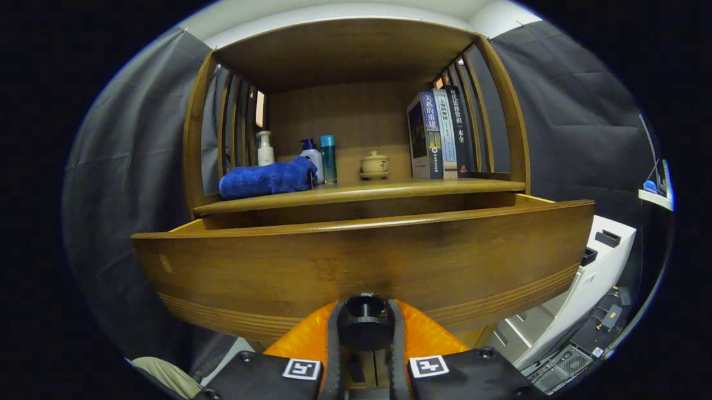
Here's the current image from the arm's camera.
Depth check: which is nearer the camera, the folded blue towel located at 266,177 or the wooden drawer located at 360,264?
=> the wooden drawer
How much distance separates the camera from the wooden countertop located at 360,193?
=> 26.6 cm
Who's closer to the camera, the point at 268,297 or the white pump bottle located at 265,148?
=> the point at 268,297
